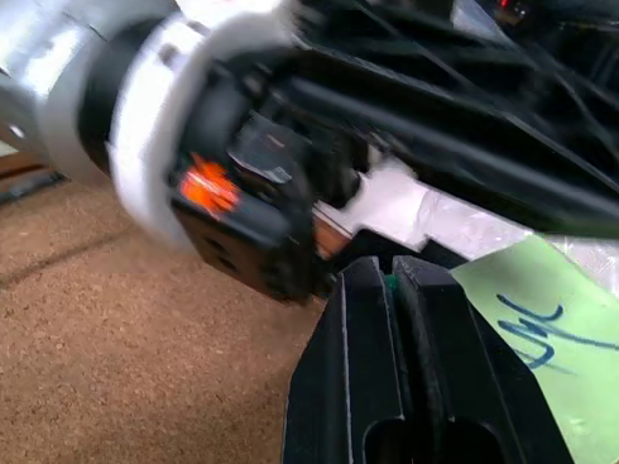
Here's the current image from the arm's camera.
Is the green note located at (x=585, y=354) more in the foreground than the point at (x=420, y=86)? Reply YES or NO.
NO.

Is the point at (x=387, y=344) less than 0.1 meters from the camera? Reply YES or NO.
YES.

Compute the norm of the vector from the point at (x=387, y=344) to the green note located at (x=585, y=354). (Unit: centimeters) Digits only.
7.6

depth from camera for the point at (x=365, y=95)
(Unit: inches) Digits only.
4.1

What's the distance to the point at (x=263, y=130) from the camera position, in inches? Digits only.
4.3

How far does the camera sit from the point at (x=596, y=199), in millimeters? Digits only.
80

